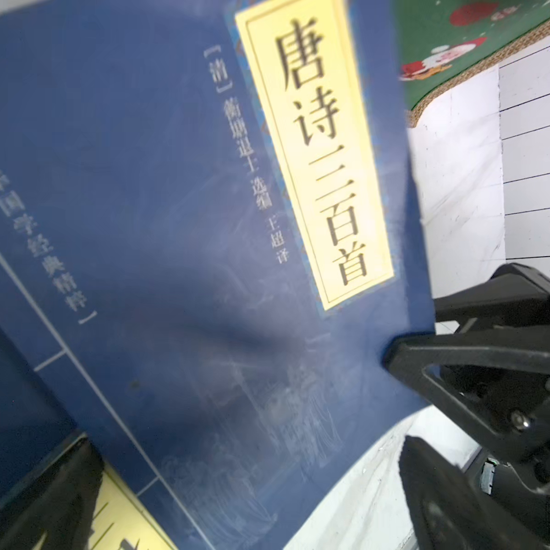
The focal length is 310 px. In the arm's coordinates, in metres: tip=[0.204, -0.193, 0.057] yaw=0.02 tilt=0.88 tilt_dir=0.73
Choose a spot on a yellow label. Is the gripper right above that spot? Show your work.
Yellow label: pixel (296, 39)
Spot straight below the gripper: (212, 433)
Offset right in the image ≈ -0.004 m
Offset up in the image ≈ 0.107 m
Image right, in the arm's axes = (cos(yaw), sin(yaw)) = (cos(0.02), sin(0.02)) = (1.000, 0.020)
Image up, in the arm's axes = (-sin(yaw), cos(yaw)) = (-0.020, 1.000)
Move = offset right * image right + offset up * image up = -0.004 * (1.000, 0.020) + 0.107 * (-0.020, 1.000) = (-0.006, 0.107) m
New position = tip + move = (0.204, -0.193) + (-0.006, 0.107) = (0.198, -0.086) m
Distance to move = sqrt((-0.006)^2 + 0.107^2) = 0.107 m
Lined up (within 0.02 m)? 0.107 >= 0.02, so no
